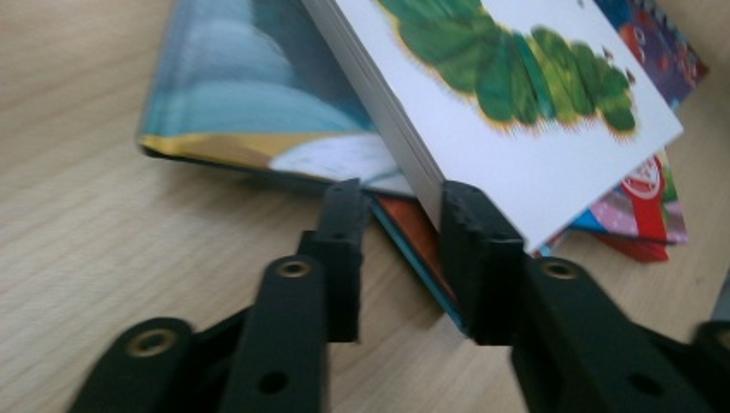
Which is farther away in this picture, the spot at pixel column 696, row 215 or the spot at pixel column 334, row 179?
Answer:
The spot at pixel column 696, row 215.
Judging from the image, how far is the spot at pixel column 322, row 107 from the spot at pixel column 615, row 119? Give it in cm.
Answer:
Approx. 12.1 centimetres.
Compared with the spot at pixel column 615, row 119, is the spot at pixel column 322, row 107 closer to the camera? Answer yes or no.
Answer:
Yes.
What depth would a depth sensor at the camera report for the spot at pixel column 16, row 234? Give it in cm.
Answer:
Approx. 10.4 centimetres.
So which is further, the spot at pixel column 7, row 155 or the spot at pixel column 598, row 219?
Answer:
The spot at pixel column 598, row 219.
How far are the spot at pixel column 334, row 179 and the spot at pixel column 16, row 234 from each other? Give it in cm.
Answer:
Approx. 9.1 centimetres.
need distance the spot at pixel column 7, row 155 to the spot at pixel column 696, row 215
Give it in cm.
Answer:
Approx. 32.4 centimetres.
